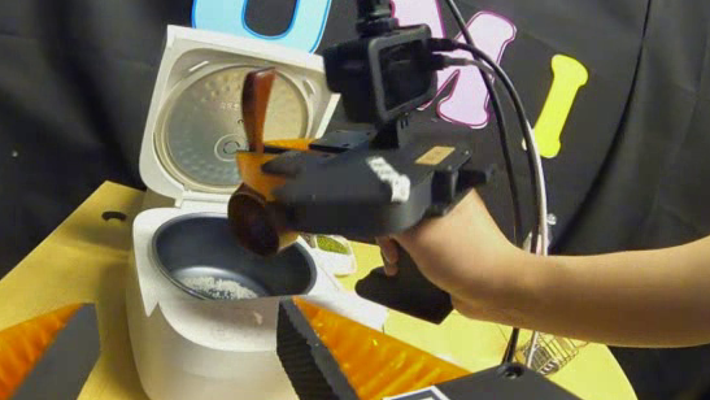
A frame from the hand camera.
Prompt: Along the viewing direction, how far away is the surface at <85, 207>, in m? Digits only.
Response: 0.658

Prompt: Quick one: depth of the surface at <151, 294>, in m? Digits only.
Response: 0.352

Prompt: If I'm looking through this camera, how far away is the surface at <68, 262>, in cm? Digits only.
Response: 50.3

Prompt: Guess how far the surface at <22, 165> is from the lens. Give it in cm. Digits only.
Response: 71.0

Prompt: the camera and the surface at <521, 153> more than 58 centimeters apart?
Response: yes

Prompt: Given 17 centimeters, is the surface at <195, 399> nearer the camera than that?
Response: no

